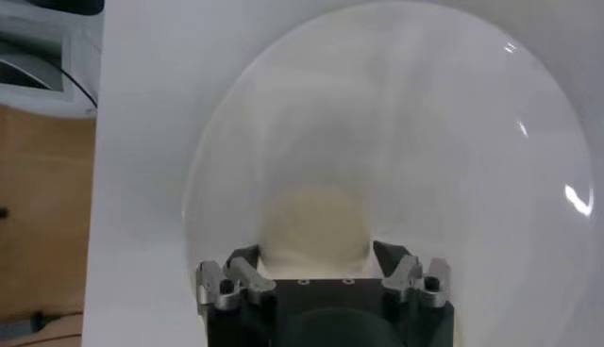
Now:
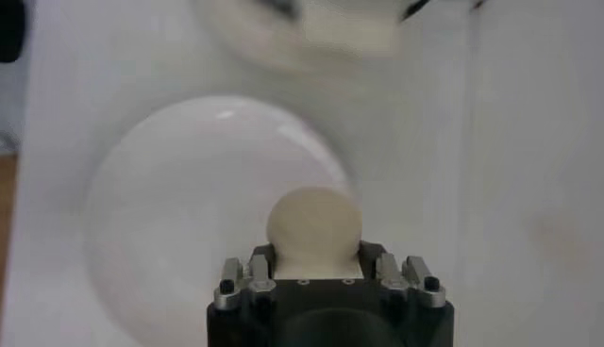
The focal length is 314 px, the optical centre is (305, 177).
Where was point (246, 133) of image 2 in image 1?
[429, 73]
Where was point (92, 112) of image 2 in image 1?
[197, 36]
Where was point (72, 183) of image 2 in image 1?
[168, 146]
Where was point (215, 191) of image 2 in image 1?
[374, 167]
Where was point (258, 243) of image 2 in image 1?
[432, 251]
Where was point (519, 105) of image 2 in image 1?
out of view
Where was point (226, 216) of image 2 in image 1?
[387, 207]
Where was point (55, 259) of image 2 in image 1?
[147, 258]
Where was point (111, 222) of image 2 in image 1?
[224, 208]
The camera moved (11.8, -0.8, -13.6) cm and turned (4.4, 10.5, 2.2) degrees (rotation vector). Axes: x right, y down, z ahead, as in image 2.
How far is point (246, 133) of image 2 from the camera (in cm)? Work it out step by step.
Same point in image 1: (429, 73)
Lens distortion: small
With the camera's turn undone = (429, 73) rotated by (-4.4, -10.5, -2.2) degrees = (361, 100)
Parallax in x = 361 - 246 = 115 px
Pixels from centre = 361 - 305 = 56 px
Depth = (focal length * move right - pixels from centre * move ahead) / parallax = (314 * 11.8 - 56 * (-13.6)) / 115 = (3705.2 - (-761.6)) / 115 = 4466.8 / 115 = 38.8 cm
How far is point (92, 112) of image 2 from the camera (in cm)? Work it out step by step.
Same point in image 1: (197, 36)
Lens distortion: small
With the camera's turn undone = (197, 36) rotated by (-4.4, -10.5, -2.2) degrees = (127, 59)
Parallax in y = 59 - 112 = -53 px
Pixels from centre = 59 - 177 = -118 px
Depth = (focal length * move down - pixels from centre * move ahead) / parallax = (314 * (-0.8) - (-118) * (-13.6)) / (-53) = (-251.2 - 1604.8) / (-53) = -1856 / (-53) = 35.0 cm
